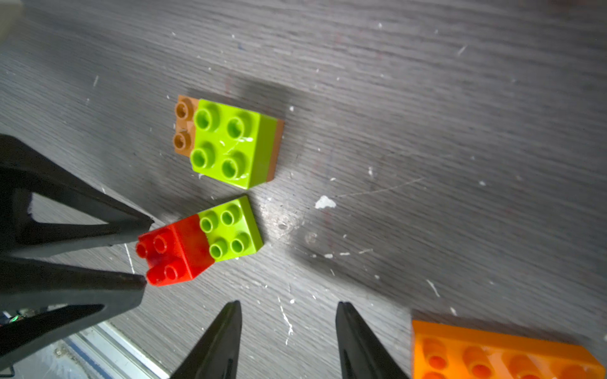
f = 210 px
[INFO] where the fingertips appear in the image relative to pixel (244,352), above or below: Above.
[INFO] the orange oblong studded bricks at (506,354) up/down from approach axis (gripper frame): Down: 0.9 centimeters.
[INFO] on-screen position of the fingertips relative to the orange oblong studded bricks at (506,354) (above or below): Above.
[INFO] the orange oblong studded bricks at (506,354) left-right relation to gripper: Right.
